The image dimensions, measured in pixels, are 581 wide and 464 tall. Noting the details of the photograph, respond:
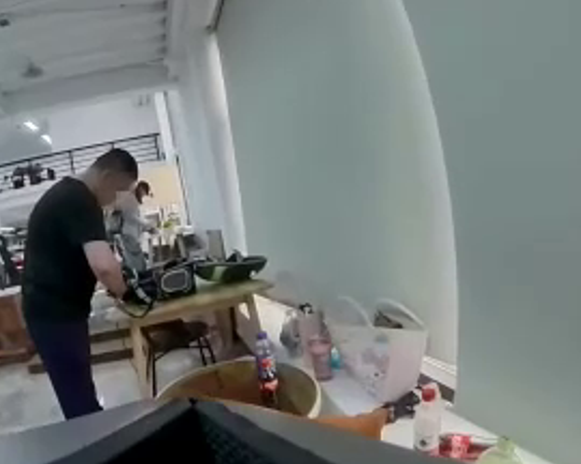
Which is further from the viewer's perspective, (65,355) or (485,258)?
(65,355)

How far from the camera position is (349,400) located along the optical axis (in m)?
1.100

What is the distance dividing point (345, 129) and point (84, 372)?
141.0 cm

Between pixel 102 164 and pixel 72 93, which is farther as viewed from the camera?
pixel 72 93

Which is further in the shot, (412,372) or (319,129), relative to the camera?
(319,129)

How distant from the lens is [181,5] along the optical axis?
2.049m

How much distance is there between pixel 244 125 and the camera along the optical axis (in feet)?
7.011

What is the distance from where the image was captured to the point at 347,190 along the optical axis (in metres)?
1.260

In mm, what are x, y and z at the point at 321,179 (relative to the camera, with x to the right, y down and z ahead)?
(134, -221, 1410)

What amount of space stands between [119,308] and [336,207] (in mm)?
1081

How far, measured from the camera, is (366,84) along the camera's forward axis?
40.16 inches

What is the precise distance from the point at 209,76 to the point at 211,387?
6.993 ft

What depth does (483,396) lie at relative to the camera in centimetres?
77.6

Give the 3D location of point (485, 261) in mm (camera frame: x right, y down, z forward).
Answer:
(461, 64, 764)

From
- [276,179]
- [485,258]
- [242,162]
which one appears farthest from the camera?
[242,162]

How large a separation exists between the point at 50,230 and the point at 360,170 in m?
1.190

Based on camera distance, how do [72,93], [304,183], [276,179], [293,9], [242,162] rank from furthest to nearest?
1. [72,93]
2. [242,162]
3. [276,179]
4. [304,183]
5. [293,9]

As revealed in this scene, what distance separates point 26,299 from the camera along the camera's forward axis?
101.0 centimetres

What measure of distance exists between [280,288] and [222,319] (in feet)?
3.158

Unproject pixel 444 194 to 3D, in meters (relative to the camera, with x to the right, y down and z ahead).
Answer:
(0.404, -0.097, 0.867)

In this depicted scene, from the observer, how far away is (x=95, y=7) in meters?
1.934

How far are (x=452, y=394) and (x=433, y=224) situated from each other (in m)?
0.539

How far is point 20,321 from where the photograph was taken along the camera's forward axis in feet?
8.048
